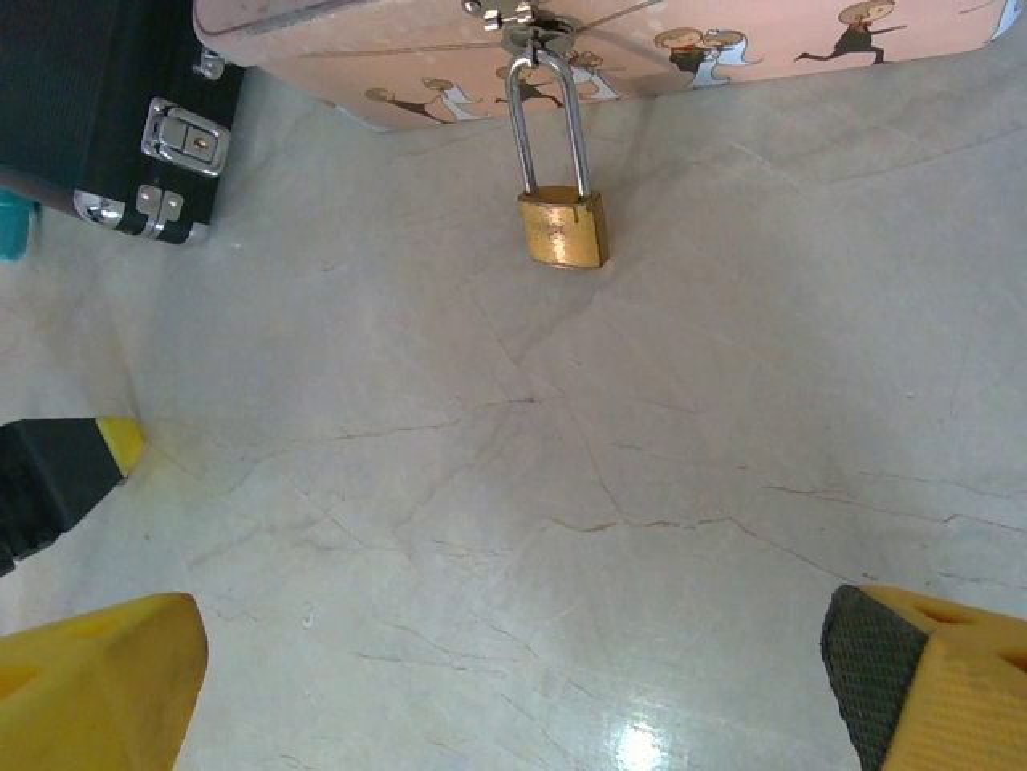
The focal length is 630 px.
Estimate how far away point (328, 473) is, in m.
0.297
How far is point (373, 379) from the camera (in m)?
0.285
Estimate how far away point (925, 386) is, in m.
0.181
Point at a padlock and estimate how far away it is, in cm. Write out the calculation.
Location: (565, 220)
Opposite edges: (538, 49), (569, 267)
Size in the image = √((569 - 538)² + (267 - 49)²) = 220 px
Physical size ≈ 7.0 cm
Depth = focal length × physical size / size in the image = 630 × 7.0 / 220 = 20.0 cm
